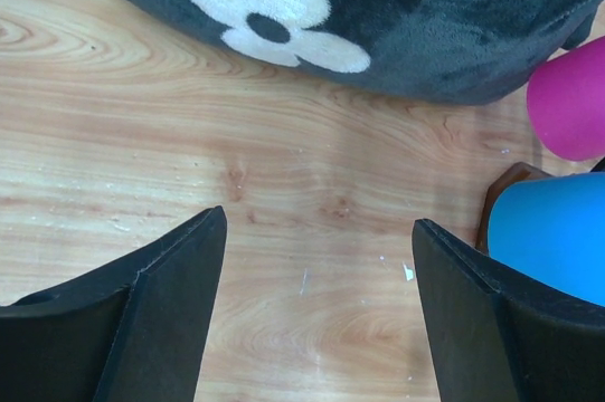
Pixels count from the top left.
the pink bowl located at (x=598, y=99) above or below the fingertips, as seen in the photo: Above.
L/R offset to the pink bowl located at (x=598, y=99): 0.18 meters to the right.
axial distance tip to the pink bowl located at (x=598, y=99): 0.13 meters.
